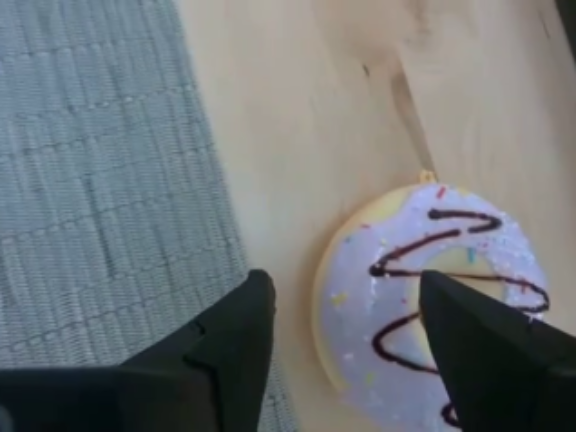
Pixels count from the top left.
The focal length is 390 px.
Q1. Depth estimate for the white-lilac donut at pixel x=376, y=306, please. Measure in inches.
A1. about 4.6 inches

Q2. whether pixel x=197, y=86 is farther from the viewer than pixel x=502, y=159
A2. nope

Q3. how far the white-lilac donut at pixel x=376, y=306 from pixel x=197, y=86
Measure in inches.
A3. about 3.7 inches

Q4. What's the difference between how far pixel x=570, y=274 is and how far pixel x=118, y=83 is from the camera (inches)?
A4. about 1.3 inches

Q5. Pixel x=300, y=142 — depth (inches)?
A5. about 5.6 inches

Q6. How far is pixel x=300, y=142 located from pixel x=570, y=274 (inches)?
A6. about 5.2 inches

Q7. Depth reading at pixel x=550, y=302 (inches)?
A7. about 6.3 inches

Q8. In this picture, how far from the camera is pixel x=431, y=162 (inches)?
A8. about 6.1 inches

